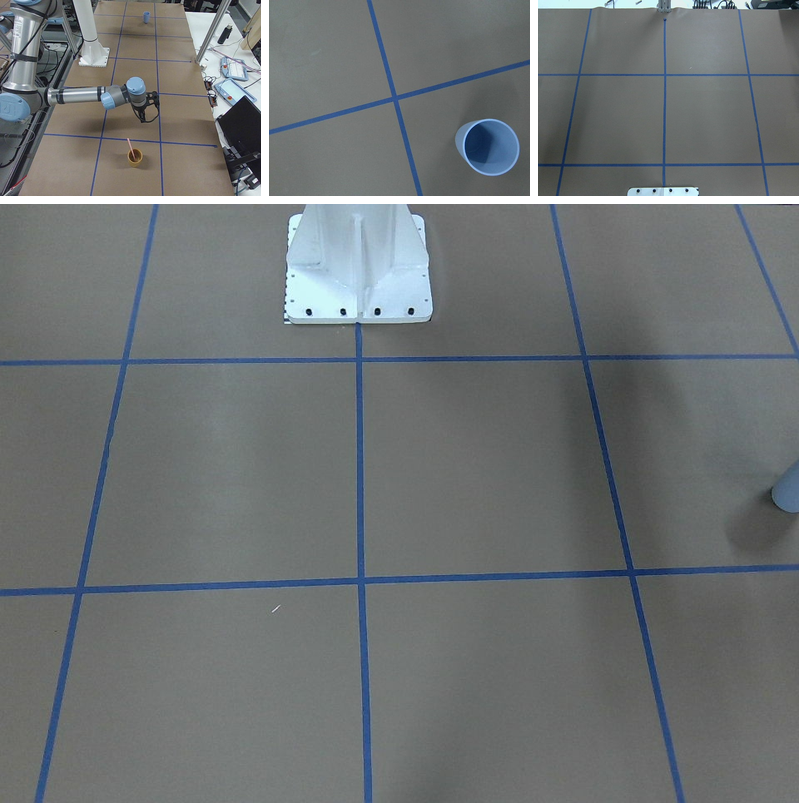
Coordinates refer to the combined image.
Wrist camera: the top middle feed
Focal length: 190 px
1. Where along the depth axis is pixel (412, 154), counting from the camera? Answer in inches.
15.0 in.
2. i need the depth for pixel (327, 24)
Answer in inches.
16.5 in.
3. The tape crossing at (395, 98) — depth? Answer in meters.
0.395 m.
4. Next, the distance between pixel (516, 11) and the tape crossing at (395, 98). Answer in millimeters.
311 mm.
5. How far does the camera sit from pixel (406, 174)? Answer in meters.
0.379 m.
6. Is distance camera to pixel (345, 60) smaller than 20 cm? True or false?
False.
